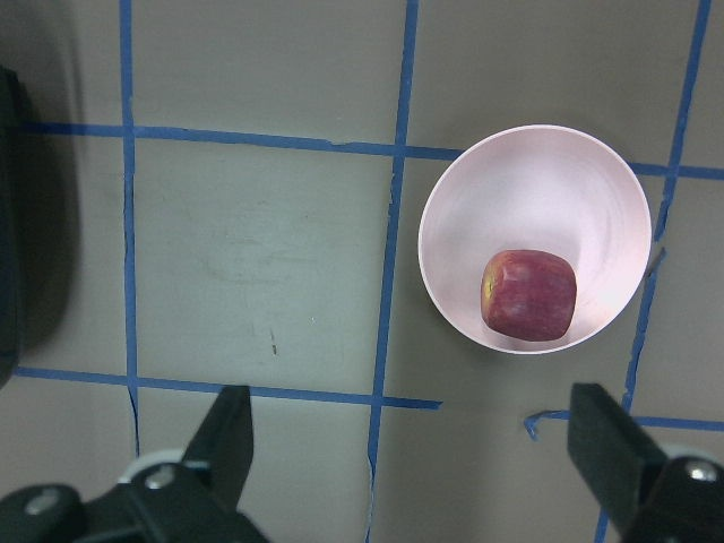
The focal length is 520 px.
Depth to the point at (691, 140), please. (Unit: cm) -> The range from the camera to the point at (691, 140) is 46.4 centimeters.
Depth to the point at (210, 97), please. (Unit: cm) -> The range from the camera to the point at (210, 97) is 46.6 centimeters.
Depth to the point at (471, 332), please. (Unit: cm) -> The range from the camera to the point at (471, 332) is 46.8 centimeters.
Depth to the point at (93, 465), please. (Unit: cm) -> The range from the camera to the point at (93, 465) is 52.0 centimeters.
